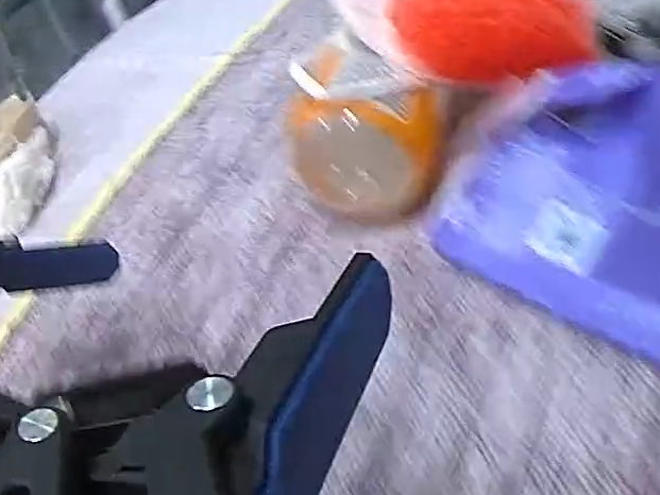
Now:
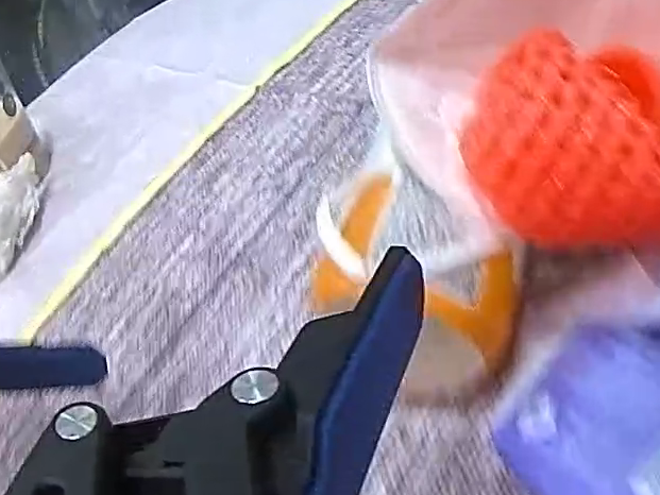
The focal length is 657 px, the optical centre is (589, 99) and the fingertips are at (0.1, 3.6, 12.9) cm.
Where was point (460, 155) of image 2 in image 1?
[391, 26]
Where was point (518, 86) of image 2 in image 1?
out of view
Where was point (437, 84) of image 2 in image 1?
out of view
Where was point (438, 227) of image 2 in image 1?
[377, 70]
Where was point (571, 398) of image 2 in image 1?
[484, 191]
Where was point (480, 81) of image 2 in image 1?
out of view
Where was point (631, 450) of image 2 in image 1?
[529, 220]
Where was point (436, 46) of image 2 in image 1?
out of view
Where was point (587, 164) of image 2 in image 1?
[481, 20]
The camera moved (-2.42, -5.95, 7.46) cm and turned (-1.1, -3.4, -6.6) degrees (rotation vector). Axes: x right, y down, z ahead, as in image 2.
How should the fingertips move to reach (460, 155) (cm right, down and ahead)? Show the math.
In image 1: (391, 26)
Lens distortion: small
With the camera's turn undone = (391, 26) rotated by (1.1, 3.4, 6.6) degrees = (443, -5)
Shift in y = -5 - 155 = -160 px
Pixels from centre = -5 - 99 = -104 px
Depth = (focal length × move down - pixels from centre × move ahead) / shift = (657 × (-5.95) - (-104) × 7.46) / (-160) = (-3909.15 - (-775.84)) / (-160) = -3133.31 / (-160) = 19.6 cm
Right of the camera = (x - centre x) × depth / focal length = (460 - 589) × 19.6 / 657 = -3.8 cm
Down from the camera = (y - centre y) × depth / focal length = (155 - 99) × 19.6 / 657 = 1.7 cm
From the fingertips = (right, down, depth) - fingertips = (-3.8, 1.7, 19.6) - (0.1, 3.6, 12.9) = (-3.9, -1.9, 6.7) cm
If I closed now, would that point be between the fingertips? no
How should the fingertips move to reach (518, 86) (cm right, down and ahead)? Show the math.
In image 1: out of view, so can't triangulate
Depth by eye ≈ 18.5 cm
Right of the camera = (x - centre x) × depth / focal length = (518 - 589) × 18.5 / 657 = -2.0 cm
Down from the camera = (y - centre y) × depth / focal length = (86 - 99) × 18.5 / 657 = -0.4 cm
From the fingertips = (right, down, depth) - fingertips = (-2.0, -0.4, 18.5) - (0.1, 3.6, 12.9) = (-2.1, -4.0, 5.6) cm
If I closed now, would that point be between the fingertips? no
